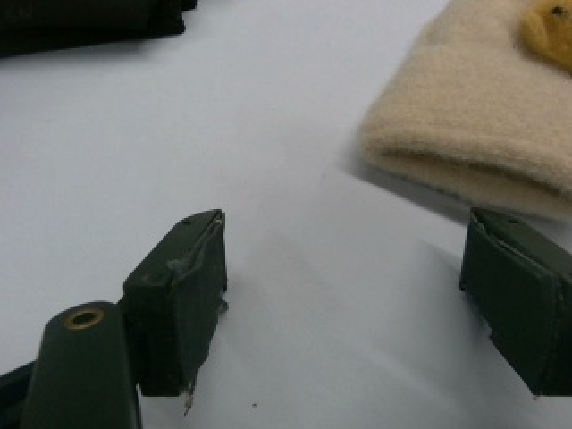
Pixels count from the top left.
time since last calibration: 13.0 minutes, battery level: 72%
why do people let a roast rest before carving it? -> resting helps the meat hold on to its juices when it's cut.
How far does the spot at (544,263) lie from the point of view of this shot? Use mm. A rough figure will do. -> 66 mm, roughly.
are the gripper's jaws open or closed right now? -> the jaws are open with nothing between them.
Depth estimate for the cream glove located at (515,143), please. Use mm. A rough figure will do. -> Estimated at 101 mm.
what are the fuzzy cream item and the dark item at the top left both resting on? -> a plain white surface
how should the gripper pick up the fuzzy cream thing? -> pinch the soft fabric gently
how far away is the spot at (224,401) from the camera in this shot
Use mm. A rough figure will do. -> It's 99 mm away.
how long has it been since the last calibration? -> it's been 13.0 minutes since the last calibration.
